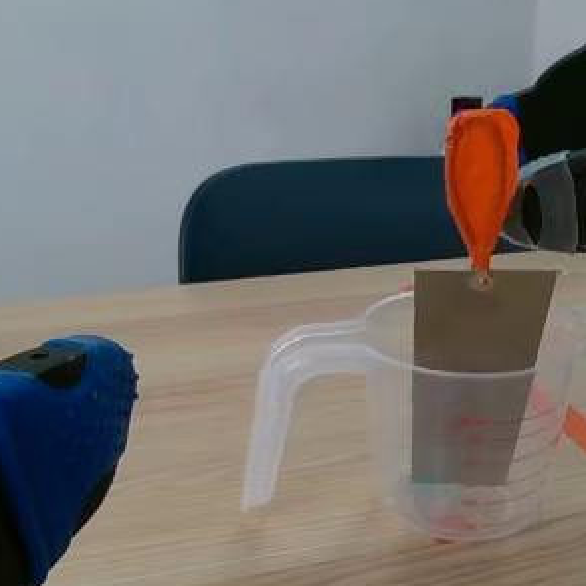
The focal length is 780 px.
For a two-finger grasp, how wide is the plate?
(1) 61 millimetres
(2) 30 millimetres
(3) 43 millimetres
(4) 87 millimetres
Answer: (3) 43 millimetres
